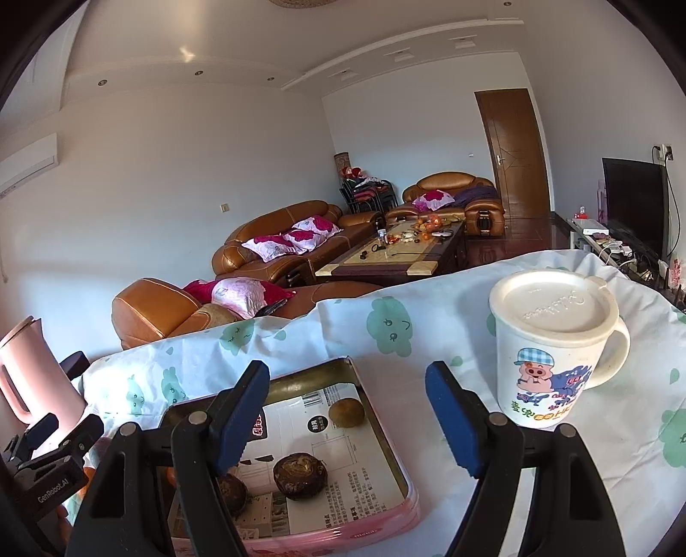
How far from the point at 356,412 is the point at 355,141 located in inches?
185.69

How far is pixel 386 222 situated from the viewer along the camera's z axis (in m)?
3.424

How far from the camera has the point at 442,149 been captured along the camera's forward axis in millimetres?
3447

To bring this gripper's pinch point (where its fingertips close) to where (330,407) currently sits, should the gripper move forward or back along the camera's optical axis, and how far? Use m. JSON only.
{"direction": "forward", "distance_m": 0.087}

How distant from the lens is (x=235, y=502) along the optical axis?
135mm

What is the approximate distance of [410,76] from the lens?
3047 millimetres

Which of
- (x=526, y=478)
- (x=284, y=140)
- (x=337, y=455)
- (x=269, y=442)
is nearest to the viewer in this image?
(x=526, y=478)

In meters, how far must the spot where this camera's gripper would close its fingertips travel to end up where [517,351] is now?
0.104

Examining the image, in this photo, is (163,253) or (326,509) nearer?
(326,509)

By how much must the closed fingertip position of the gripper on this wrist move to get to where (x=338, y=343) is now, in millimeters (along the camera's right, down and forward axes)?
(-9, 12, 129)

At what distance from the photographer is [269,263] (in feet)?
7.172

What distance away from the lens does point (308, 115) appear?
11.984ft

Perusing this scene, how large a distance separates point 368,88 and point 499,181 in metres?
2.642

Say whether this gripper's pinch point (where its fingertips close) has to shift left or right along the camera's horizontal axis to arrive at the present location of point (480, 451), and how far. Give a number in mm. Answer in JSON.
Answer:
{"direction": "right", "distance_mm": 38}

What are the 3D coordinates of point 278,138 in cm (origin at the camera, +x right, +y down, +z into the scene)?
(-96.3, -223.1, 317.8)

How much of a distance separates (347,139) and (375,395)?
187.60 inches

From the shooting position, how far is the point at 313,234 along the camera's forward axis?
2823mm

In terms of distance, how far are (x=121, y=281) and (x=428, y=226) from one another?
2637mm

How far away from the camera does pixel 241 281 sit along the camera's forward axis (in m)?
1.396

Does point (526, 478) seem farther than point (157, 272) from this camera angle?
No

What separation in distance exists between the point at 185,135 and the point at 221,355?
9.816 ft

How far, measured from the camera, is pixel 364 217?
3.484 meters

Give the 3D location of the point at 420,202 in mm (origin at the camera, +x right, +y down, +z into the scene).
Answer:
(993, -1230, 3266)

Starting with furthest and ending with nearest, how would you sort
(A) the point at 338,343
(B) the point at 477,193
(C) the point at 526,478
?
(B) the point at 477,193, (A) the point at 338,343, (C) the point at 526,478

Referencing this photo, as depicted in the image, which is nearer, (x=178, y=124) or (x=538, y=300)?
(x=538, y=300)

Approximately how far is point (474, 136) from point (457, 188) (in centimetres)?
99.5

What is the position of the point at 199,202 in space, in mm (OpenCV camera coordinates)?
(-1537, -968, 2334)
